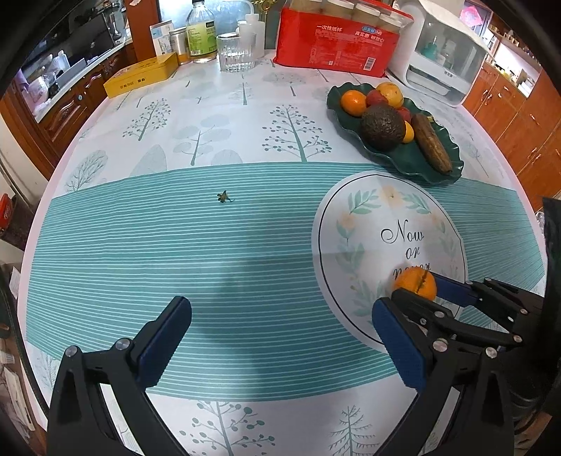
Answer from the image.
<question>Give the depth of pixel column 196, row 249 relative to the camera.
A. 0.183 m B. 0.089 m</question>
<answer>A</answer>
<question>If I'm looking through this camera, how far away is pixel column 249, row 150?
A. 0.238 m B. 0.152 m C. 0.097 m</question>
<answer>A</answer>
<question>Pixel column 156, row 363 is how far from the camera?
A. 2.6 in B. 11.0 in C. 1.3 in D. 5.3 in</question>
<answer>A</answer>
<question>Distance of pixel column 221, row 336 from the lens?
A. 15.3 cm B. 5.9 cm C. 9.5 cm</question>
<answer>A</answer>
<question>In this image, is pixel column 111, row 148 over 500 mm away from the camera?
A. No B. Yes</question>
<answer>A</answer>
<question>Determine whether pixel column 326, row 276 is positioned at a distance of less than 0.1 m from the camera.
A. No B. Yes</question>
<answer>A</answer>
